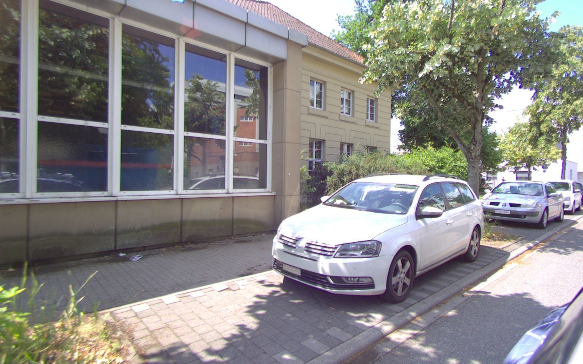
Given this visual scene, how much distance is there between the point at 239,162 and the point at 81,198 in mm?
4671

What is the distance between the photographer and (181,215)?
616 centimetres

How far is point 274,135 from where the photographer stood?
306 inches

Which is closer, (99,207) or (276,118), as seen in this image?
(99,207)

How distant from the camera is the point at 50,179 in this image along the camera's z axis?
16.0ft

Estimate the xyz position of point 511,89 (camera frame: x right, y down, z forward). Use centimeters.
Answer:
(595, -241, 867)

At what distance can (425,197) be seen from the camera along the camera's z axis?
4.44m

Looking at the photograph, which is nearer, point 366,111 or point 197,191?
point 197,191

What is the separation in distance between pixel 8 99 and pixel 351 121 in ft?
66.7

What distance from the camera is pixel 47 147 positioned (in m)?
4.86

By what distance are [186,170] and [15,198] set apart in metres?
3.41

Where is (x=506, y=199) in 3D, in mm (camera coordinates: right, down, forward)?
(6527, 503, 9762)

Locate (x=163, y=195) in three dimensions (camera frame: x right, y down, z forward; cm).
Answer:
(-242, 25, 590)

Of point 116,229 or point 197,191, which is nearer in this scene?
point 116,229

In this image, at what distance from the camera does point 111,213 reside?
5.32 metres

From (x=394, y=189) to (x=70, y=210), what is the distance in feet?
16.8

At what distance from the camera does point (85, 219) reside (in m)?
5.09

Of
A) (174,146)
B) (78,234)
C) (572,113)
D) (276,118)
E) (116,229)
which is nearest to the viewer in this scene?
(78,234)

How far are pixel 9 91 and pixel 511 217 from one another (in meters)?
24.3

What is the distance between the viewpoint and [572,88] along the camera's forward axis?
1739 cm

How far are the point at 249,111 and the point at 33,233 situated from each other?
572 centimetres

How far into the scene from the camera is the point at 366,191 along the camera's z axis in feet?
19.4

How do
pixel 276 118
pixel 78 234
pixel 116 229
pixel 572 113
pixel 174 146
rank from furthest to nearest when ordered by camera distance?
1. pixel 572 113
2. pixel 276 118
3. pixel 174 146
4. pixel 116 229
5. pixel 78 234
